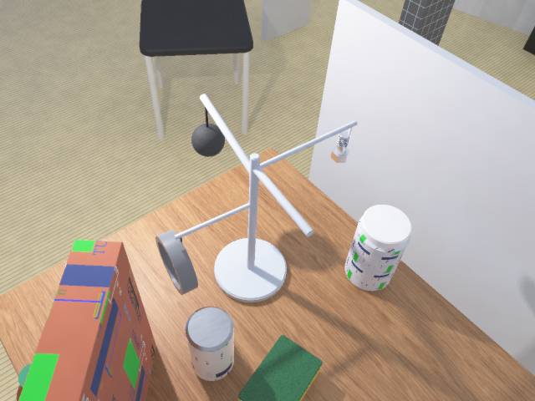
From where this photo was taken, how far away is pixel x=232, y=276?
About 82.0 cm

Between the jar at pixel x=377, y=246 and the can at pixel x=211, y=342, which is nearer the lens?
The can

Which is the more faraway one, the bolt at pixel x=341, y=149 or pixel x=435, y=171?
Pixel x=435, y=171

